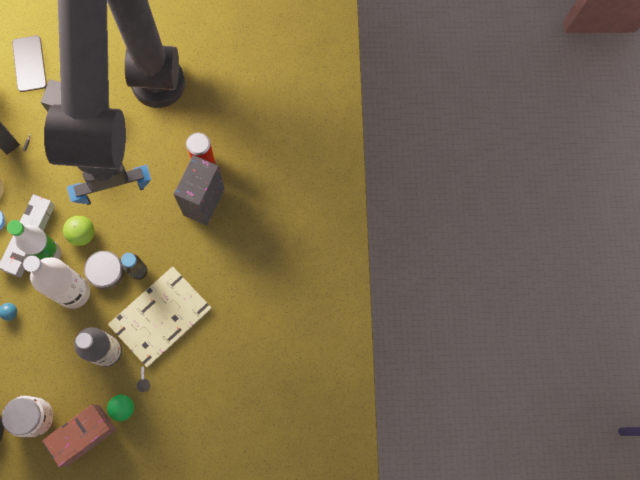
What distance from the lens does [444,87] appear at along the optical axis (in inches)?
114.30

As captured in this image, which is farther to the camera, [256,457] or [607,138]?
[607,138]

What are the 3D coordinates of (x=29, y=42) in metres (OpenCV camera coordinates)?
(-0.714, -0.485, 1.940)

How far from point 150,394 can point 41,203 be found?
50.5 cm

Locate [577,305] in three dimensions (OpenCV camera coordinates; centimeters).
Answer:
(88.7, 22.6, 272.0)

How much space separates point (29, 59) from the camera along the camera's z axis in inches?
75.95

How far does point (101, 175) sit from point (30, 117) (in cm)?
60.4

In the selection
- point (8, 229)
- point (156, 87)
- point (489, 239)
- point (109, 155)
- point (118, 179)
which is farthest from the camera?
point (489, 239)

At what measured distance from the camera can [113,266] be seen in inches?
70.23

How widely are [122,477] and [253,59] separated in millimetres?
1028

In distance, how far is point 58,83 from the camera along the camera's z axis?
1839mm

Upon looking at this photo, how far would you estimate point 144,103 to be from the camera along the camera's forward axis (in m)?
1.905

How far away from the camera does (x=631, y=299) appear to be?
2733mm

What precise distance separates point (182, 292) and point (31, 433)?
0.432m

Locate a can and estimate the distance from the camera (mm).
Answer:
(104, 270), 1781 mm

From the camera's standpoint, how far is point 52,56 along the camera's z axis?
6.372ft

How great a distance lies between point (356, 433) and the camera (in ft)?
5.733

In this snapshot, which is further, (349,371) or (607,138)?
(607,138)
